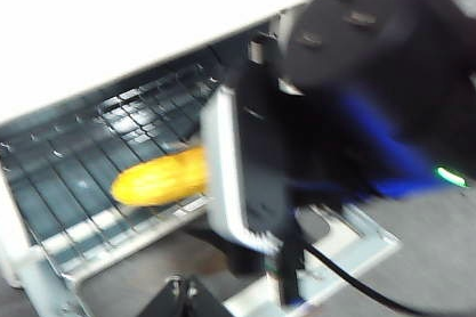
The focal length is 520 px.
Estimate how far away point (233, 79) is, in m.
0.244
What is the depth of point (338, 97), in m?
0.211
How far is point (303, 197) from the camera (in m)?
0.261
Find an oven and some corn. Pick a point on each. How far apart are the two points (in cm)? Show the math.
Oven: pixel (96, 6), depth ≈ 39.9 cm
Corn: pixel (159, 177), depth ≈ 42.2 cm
Difference in the image plane ≈ 13.9 cm
Depth difference = 42.2 - 39.9 = 2.3 cm
Straight-line distance = sqrt(difference in the image plane^2 + depth difference^2) = sqrt(13.9^2 + 2.3^2) = 14.1 cm
